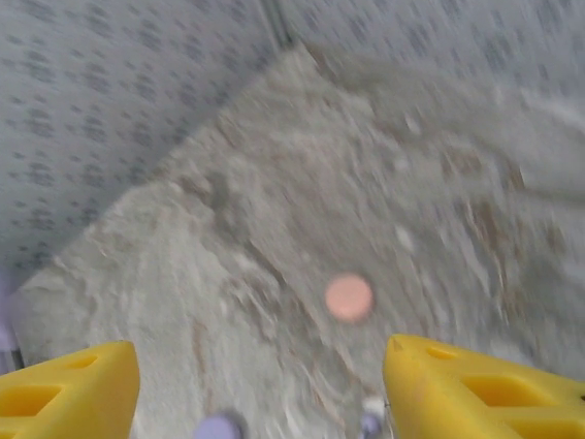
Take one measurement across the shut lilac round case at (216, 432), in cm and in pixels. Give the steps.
Actual span ~ 4.7 cm
Edges: (194, 432), (241, 432)
Apparent span = 241 - 194 = 47 px
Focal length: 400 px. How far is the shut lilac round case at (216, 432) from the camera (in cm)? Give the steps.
Depth = focal length * actual span / apparent span = 400 * 4.7 / 47 = 40.0 cm
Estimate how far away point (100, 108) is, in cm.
68.8
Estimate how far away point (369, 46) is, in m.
0.689
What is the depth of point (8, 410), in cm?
7.0
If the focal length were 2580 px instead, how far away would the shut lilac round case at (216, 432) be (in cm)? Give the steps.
Depth = focal length * actual span / apparent span = 2580 * 4.7 / 47 = 258.0 cm
